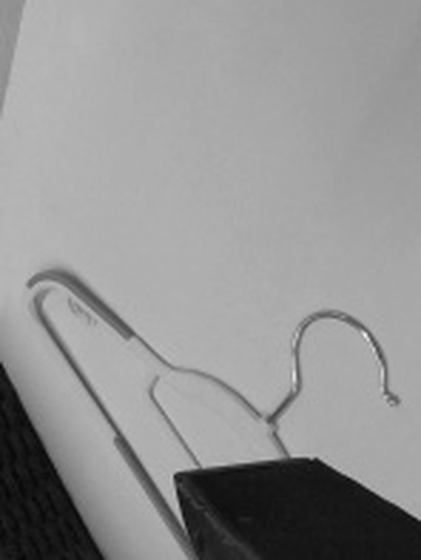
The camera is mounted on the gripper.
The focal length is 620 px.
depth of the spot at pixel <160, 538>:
404 mm
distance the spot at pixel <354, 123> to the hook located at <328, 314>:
81 mm
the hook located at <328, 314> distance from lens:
273 mm
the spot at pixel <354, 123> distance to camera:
246 mm
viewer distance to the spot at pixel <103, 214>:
386 mm
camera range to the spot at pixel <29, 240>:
464 mm
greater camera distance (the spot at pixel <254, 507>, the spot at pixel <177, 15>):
The spot at pixel <177, 15>
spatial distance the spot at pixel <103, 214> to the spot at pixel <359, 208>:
185 mm
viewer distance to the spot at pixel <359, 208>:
253 mm
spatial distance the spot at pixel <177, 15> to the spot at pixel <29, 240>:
226 mm
